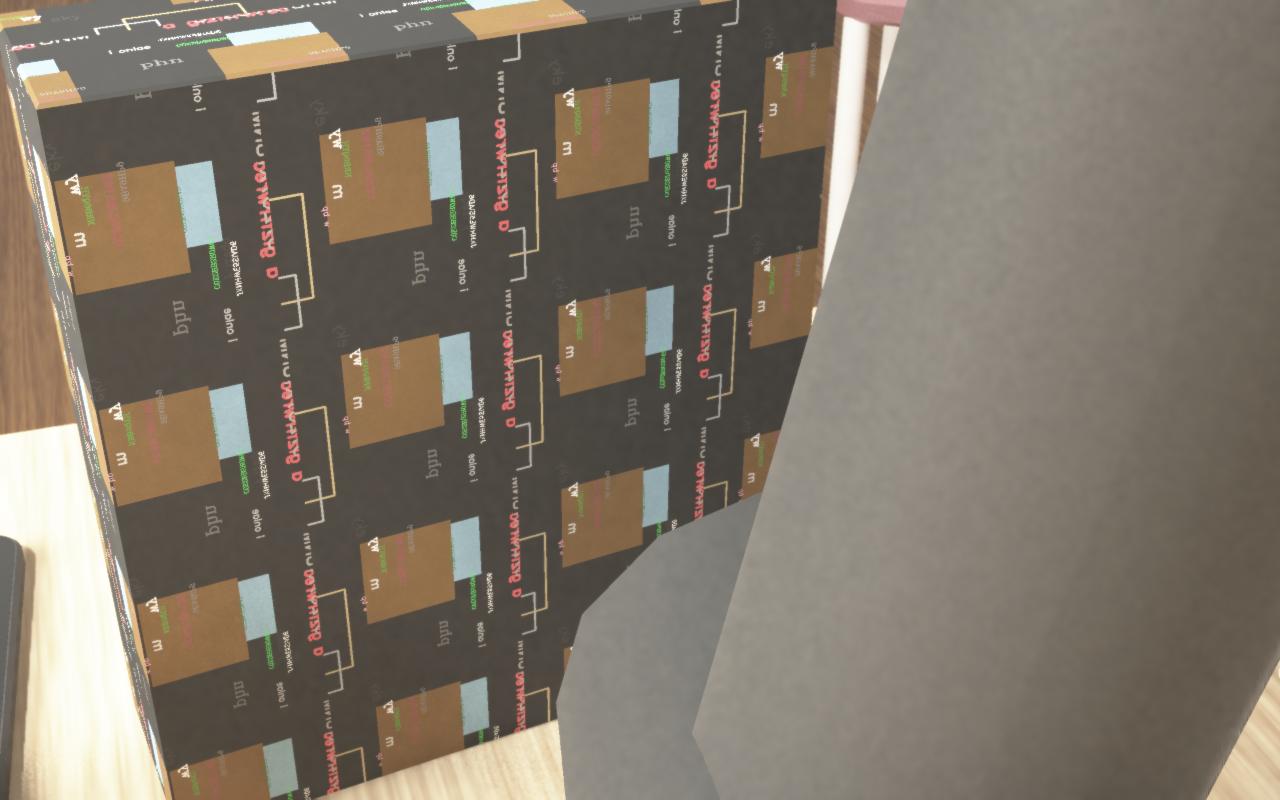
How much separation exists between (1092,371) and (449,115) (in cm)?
19.7

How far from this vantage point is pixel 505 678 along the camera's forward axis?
447mm

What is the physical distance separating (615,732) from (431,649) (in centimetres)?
15.0

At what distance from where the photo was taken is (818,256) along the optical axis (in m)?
2.222

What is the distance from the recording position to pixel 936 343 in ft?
0.666

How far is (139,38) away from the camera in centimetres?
34.6

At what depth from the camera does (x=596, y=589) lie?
0.446 m

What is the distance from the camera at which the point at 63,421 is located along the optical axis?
1865mm

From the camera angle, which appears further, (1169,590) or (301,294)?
(301,294)

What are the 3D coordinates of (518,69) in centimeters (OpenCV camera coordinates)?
(-2.6, -7.1, 35.8)

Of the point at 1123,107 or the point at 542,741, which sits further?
the point at 542,741

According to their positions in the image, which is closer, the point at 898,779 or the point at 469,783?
the point at 898,779

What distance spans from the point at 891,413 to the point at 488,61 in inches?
6.80

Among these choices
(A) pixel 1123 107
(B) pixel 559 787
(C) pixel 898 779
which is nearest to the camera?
(A) pixel 1123 107

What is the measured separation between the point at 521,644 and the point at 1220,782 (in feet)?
0.630

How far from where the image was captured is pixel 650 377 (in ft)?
1.369

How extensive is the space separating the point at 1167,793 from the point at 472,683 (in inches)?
9.59

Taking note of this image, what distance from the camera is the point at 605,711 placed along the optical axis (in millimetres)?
295

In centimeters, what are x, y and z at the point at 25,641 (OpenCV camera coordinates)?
(-18.1, 7.1, 49.0)

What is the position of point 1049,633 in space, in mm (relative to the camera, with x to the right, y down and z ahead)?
(52, 29, 209)

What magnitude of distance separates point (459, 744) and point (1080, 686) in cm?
26.7

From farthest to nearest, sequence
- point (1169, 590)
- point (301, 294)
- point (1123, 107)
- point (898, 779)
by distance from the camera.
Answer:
point (301, 294) > point (898, 779) > point (1169, 590) > point (1123, 107)

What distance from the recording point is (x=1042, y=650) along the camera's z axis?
21.0 cm
